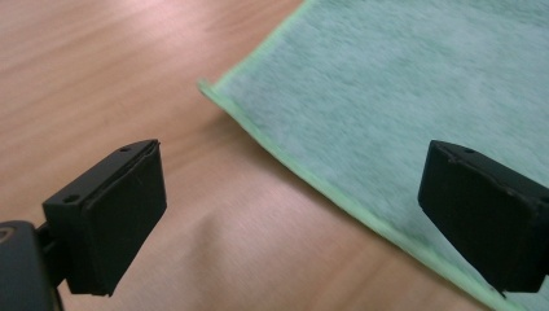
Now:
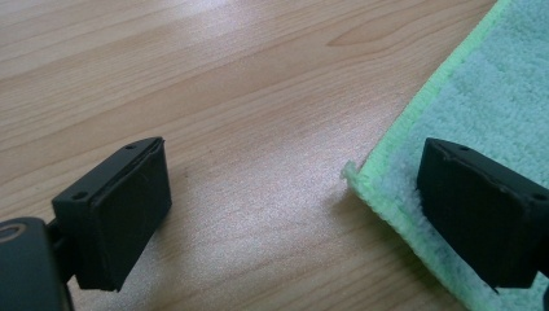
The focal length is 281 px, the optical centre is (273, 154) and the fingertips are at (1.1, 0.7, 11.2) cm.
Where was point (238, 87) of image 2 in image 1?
[143, 65]
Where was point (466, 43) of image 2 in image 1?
[294, 14]
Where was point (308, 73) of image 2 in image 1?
[190, 50]
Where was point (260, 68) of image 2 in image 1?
[160, 51]
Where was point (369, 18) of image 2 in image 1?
[234, 9]
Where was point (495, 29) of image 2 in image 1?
[316, 2]
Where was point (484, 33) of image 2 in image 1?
[308, 6]
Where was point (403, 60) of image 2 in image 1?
[256, 32]
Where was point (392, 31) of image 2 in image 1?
[251, 16]
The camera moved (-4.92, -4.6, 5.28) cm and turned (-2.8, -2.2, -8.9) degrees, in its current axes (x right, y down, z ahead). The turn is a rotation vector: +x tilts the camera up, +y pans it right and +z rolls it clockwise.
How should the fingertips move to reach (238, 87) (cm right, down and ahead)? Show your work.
Same point in image 1: (143, 65)
Lens distortion: small
Corrected for the turn = (143, 65) rotated by (2.8, 2.2, 8.9) degrees = (170, 33)
Disparity in x = 170 - 238 = -68 px
Pixels from centre = 170 - 273 = -103 px
Depth = (focal length * move right - pixels from centre * move ahead) / disparity = (281 * (-4.92) - (-103) * 5.28) / (-68) = (-1382.52 - (-543.84)) / (-68) = -838.68 / (-68) = 12.3 cm
Right of the camera = (x - centre x) * depth / focal length = (238 - 273) * 12.3 / 281 = -1.5 cm
Down from the camera = (y - centre y) * depth / focal length = (87 - 154) * 12.3 / 281 = -2.9 cm
From the fingertips = (right, down, depth) - fingertips = (-1.5, -2.9, 12.3) - (1.1, 0.7, 11.2) = (-2.6, -3.6, 1.1) cm
Would closing now pinch that exact spot? no
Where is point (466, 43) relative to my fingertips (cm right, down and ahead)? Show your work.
Same point in image 1: (294, 14)
Lens distortion: small
Corrected for the turn = (294, 14) rotated by (2.8, 2.2, 8.9) degrees = (329, 2)
Disparity in x = 329 - 466 = -137 px
Pixels from centre = 329 - 273 = 56 px
Depth = (focal length * move right - pixels from centre * move ahead) / disparity = (281 * (-4.92) - 56 * 5.28) / (-137) = (-1382.52 - 295.68) / (-137) = -1678.2 / (-137) = 12.2 cm
Right of the camera ~ 8.5 cm
Down from the camera ~ -4.9 cm
From the fingertips = (right, down, depth) - fingertips = (8.5, -4.9, 12.2) - (1.1, 0.7, 11.2) = (7.4, -5.6, 1.0) cm
Would closing now pinch that exact spot? no
